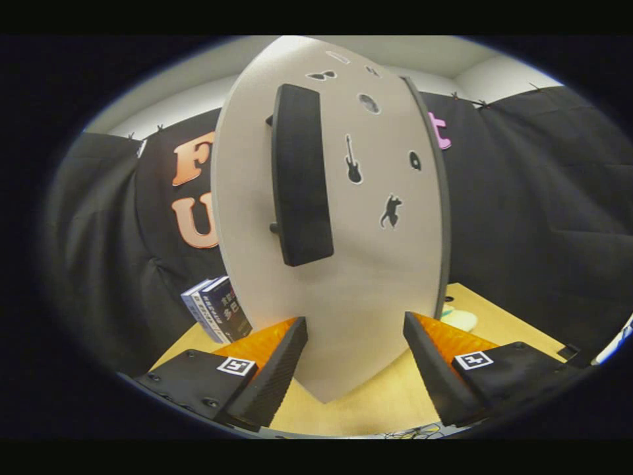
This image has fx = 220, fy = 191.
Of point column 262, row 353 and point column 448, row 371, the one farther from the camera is point column 262, row 353.
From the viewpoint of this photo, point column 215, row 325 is 52 cm away.
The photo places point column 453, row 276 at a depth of 81 cm.
